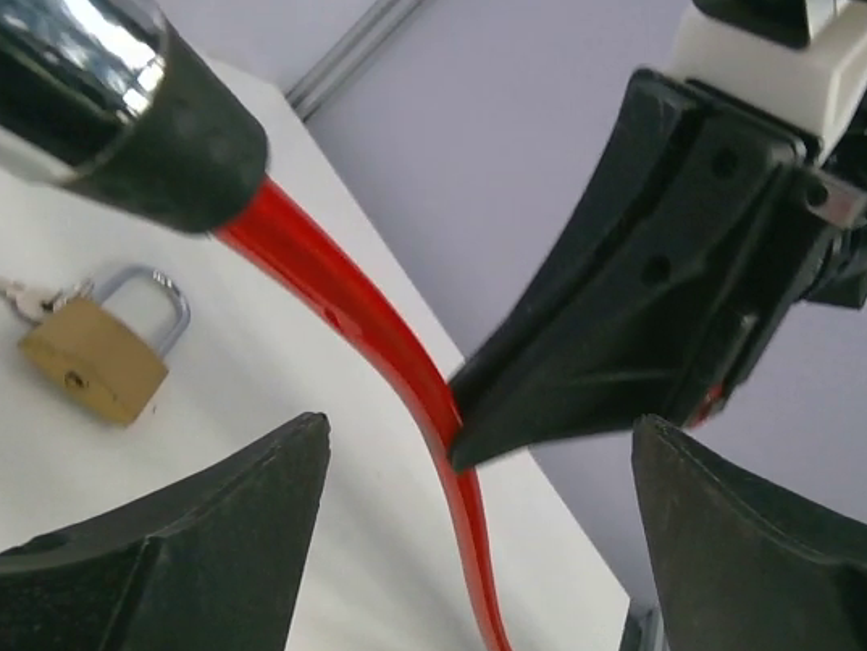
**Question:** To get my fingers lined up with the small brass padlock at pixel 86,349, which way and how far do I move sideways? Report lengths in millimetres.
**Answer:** 180 millimetres to the left.

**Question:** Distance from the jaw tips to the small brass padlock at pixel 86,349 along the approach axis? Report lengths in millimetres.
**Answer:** About 100 millimetres.

